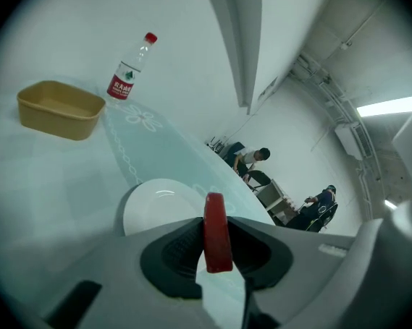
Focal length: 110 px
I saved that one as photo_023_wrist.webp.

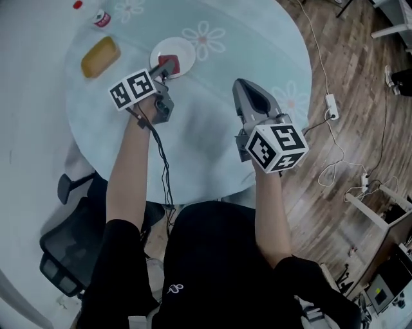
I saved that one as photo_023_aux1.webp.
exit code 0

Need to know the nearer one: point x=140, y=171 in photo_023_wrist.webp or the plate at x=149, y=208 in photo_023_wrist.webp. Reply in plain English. When point x=140, y=171 in photo_023_wrist.webp and the plate at x=149, y=208 in photo_023_wrist.webp are compared by distance to the camera, the closer is the plate at x=149, y=208 in photo_023_wrist.webp.
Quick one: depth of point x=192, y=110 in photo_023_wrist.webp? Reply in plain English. The estimated depth of point x=192, y=110 in photo_023_wrist.webp from the camera is 959 mm.
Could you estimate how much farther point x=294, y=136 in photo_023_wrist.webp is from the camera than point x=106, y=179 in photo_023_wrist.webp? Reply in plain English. Behind point x=106, y=179 in photo_023_wrist.webp, at a greater camera distance, sits point x=294, y=136 in photo_023_wrist.webp, by 2298 mm.
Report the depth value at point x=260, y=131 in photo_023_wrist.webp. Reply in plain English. Point x=260, y=131 in photo_023_wrist.webp appears at a camera distance of 2644 mm.
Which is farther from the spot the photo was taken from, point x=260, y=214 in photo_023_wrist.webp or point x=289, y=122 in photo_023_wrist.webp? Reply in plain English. Comparing point x=289, y=122 in photo_023_wrist.webp and point x=260, y=214 in photo_023_wrist.webp, the more distant object is point x=289, y=122 in photo_023_wrist.webp.
